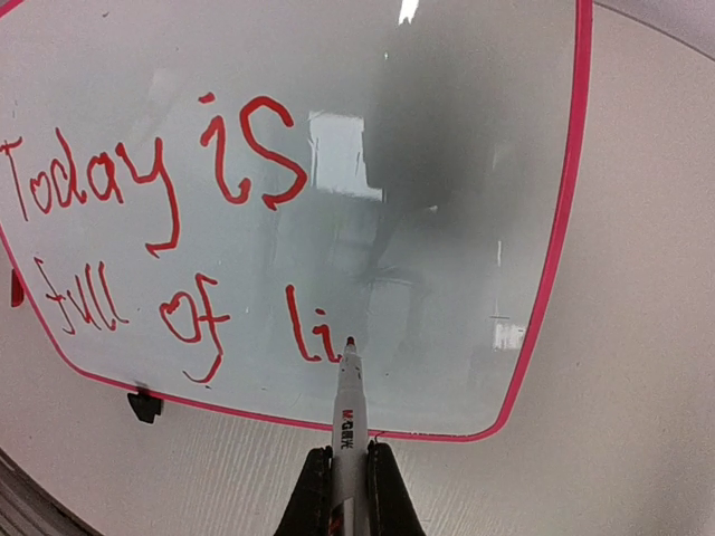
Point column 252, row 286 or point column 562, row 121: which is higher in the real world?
Point column 562, row 121.

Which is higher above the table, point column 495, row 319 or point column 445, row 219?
Point column 445, row 219.

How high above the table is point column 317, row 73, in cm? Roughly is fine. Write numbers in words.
Seventeen centimetres.

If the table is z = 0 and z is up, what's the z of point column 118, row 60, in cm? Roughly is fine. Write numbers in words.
Eighteen centimetres.

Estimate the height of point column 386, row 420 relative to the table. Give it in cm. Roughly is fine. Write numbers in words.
Three centimetres.

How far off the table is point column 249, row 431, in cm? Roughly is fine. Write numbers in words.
Zero centimetres.

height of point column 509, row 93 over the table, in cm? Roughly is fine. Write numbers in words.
Sixteen centimetres.

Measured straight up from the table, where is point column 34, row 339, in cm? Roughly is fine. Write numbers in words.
Zero centimetres.

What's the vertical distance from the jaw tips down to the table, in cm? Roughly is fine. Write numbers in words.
Seventeen centimetres.

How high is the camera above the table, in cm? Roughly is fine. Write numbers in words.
Twenty-seven centimetres.

